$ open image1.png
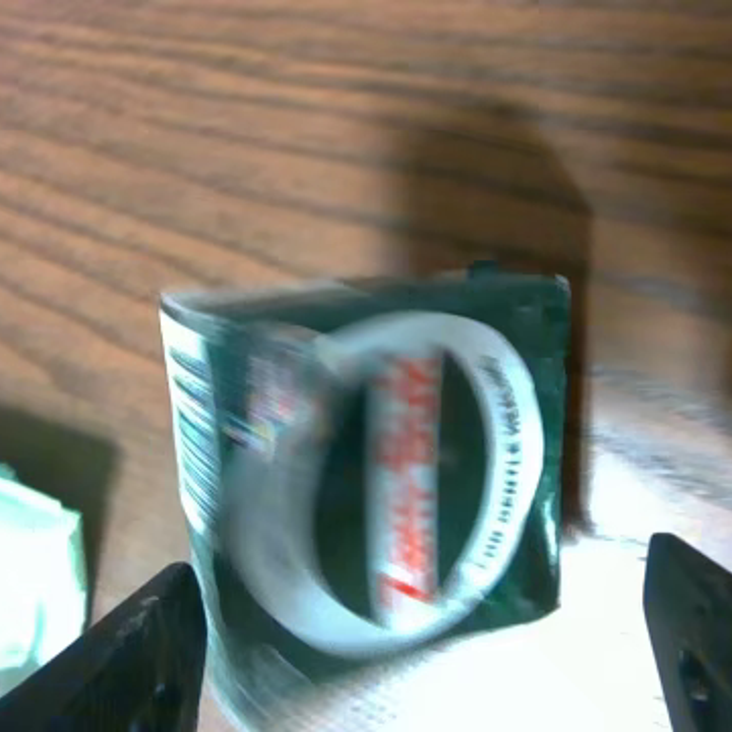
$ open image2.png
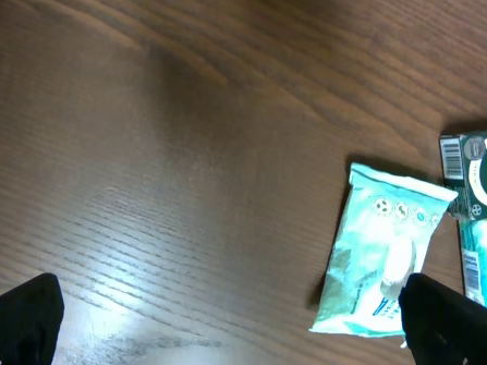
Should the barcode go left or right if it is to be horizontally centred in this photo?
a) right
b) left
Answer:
b)
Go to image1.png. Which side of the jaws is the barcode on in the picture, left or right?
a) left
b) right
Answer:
a)
